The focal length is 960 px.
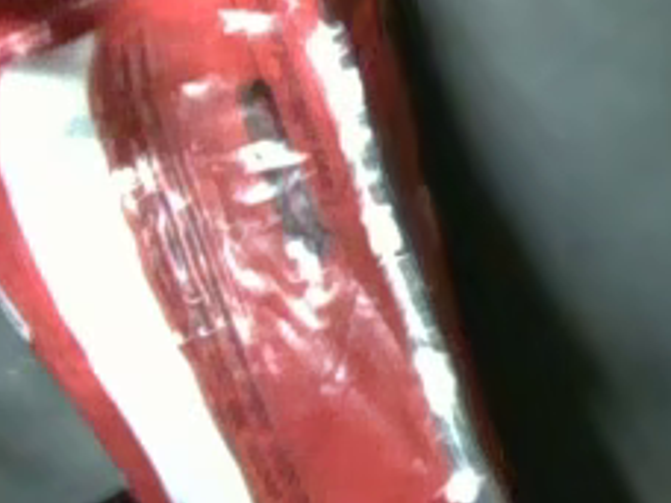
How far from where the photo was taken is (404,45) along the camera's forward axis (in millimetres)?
87

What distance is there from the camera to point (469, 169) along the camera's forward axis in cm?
8.9

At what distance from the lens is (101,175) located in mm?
75

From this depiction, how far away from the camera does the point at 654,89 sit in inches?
3.18

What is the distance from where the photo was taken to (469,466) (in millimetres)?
73

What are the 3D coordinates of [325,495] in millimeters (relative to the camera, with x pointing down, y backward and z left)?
(19, -77, 0)

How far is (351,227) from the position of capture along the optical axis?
0.239 feet

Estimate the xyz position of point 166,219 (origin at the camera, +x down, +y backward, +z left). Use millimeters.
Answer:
(-2, -74, 12)

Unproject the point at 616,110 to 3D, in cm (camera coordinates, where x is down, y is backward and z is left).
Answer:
(-1.3, -8.2, -2.5)

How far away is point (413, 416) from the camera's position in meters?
0.074

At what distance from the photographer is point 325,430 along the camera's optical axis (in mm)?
76

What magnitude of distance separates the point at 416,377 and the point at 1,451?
53 millimetres

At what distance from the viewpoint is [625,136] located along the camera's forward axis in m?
0.083
